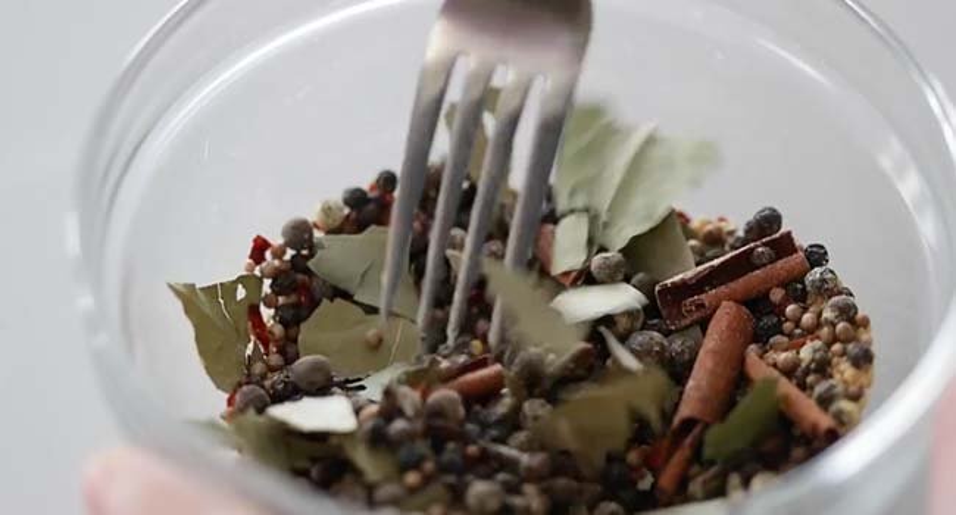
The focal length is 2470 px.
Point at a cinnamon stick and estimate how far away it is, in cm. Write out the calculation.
Location: (730, 280)
Edges: (661, 309), (802, 252)
Span in the image = √((802 − 661)² + (309 − 252)²) = 152 px
True span ≈ 2.4 cm
Distance = focal length × true span / span in the image = 2470 × 2.4 / 152 = 39.0 cm
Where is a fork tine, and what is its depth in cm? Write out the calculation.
Location: (453, 183)
Edges: (427, 350), (480, 62)
Span in the image = √((480 − 427)² + (350 − 62)²) = 293 px
True span ≈ 4.5 cm
Distance = focal length × true span / span in the image = 2470 × 4.5 / 293 = 37.9 cm
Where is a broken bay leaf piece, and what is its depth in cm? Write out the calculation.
Location: (608, 415)
Edges: (546, 445), (671, 381)
Span in the image = √((671 − 546)² + (445 − 381)²) = 140 px
True span ≈ 2.0 cm
Distance = focal length × true span / span in the image = 2470 × 2.0 / 140 = 35.3 cm
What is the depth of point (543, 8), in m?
0.376
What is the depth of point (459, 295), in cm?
38.6
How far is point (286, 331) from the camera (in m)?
0.398
